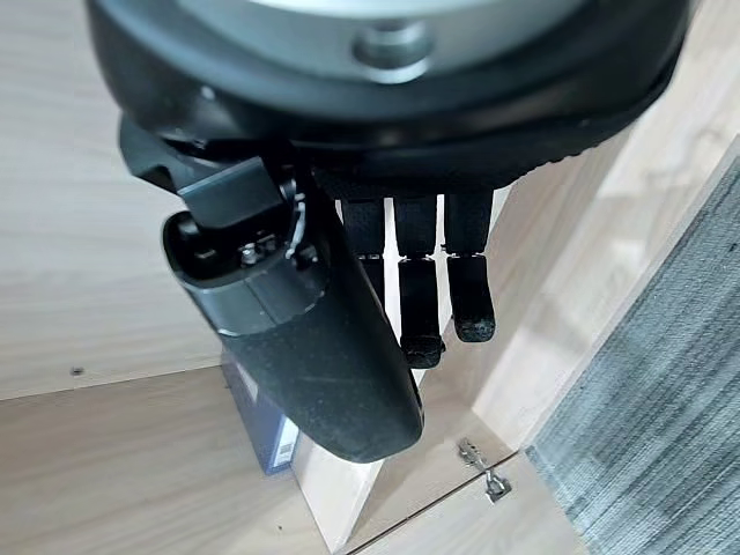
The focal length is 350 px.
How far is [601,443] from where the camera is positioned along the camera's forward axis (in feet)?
1.875

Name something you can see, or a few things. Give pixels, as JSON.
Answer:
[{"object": "blue folder", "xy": [268, 434]}]

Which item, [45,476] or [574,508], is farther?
[574,508]

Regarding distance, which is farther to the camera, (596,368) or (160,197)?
(596,368)

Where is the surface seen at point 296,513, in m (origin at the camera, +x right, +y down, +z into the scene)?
(-0.090, 0.277, 0.429)

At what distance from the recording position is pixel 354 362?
7.3cm

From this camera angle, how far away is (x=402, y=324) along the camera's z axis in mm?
144

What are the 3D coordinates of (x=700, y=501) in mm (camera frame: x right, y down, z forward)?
(468, 299, 481)

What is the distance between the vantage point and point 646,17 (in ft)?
0.149

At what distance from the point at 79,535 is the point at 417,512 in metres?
0.389

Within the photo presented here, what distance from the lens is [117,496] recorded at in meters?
0.388

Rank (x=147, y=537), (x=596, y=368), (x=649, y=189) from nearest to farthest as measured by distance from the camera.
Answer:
(x=147, y=537) < (x=649, y=189) < (x=596, y=368)

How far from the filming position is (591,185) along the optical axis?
504 mm

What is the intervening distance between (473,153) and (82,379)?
60.9 centimetres

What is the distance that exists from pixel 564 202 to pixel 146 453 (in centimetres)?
67.9

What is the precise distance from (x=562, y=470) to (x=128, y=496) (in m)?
0.663

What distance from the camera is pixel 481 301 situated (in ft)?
0.454

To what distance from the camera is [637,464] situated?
53.8cm
